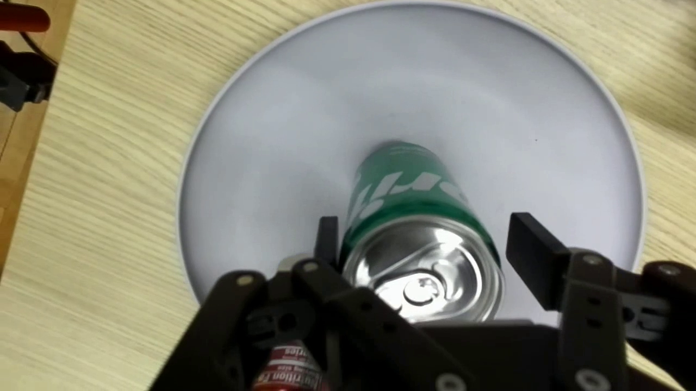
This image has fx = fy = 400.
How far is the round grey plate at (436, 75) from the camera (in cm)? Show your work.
True size ≈ 23.2 cm
Edges: (187, 158), (627, 126)
Apparent size = √((627 - 187)² + (158 - 126)²) = 441 px
Distance = focal length × true size / apparent size = 400 × 23.2 / 441 = 21.0 cm
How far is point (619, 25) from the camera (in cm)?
20.2
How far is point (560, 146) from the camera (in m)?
0.217
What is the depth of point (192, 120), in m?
0.227
